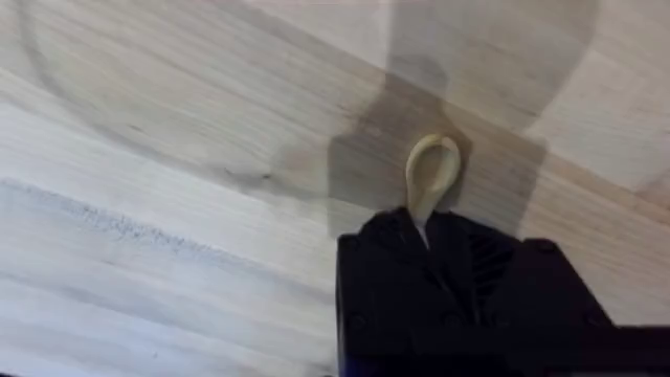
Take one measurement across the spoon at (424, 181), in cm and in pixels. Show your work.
Physical span ≈ 2.4 cm
Endpoints: (405, 171), (445, 192)
Span in pixels = √((445 - 405)² + (192 - 171)²) = 45 px
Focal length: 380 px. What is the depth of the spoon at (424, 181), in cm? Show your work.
Depth = focal length · physical span / span in pixels = 380 · 2.4 / 45 = 20.3 cm
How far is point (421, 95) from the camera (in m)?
0.17
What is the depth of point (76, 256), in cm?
23.5
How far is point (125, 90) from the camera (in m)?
0.17
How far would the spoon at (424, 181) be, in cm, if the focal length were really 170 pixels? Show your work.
Depth = focal length · physical span / span in pixels = 170 · 2.4 / 45 = 9.1 cm
